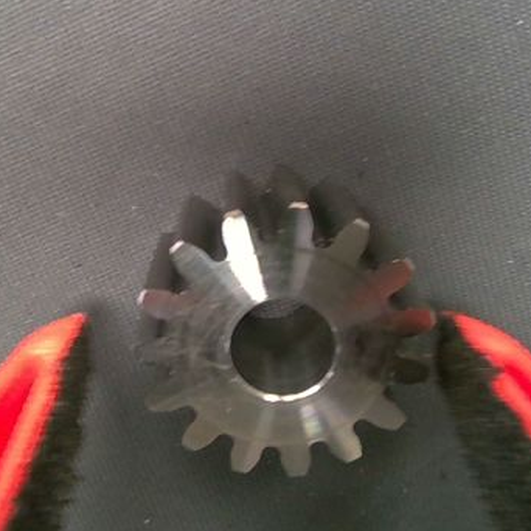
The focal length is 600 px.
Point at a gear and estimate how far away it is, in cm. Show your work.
Pixel: (277, 340)
Opposite edges: (187, 239), (359, 419)
Size in the image = sqrt((359 - 187)^2 + (419 - 239)^2) = 249 px
Physical size ≈ 3.5 cm
Distance from the camera = focal length * physical size / size in the image = 600 * 3.5 / 249 = 8.4 cm
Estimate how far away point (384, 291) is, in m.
0.08
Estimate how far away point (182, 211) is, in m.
0.10
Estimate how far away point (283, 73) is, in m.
0.10
